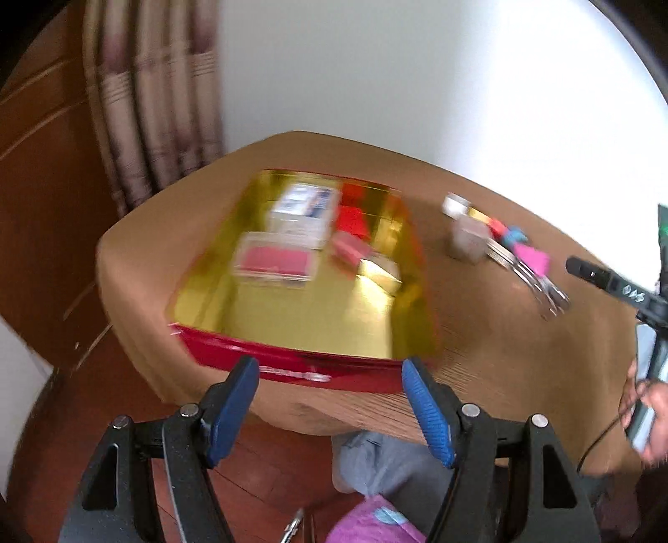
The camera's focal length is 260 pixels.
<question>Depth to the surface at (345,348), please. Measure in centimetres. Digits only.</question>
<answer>21.2</answer>
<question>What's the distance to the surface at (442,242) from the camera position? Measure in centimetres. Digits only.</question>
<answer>33.7</answer>
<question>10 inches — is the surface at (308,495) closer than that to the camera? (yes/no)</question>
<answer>no</answer>
